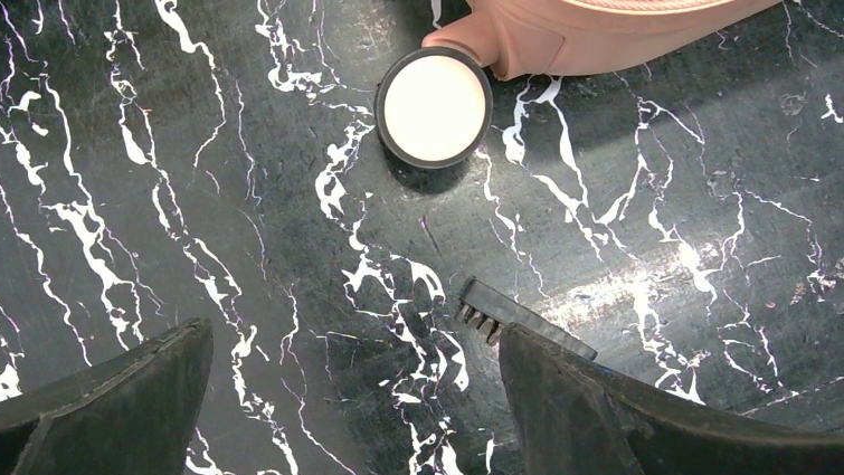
Not the length, the width: how wide is the suitcase wheel?
Approximately 0.053 m
Let me know the depth of the suitcase wheel.
Approximately 0.220 m
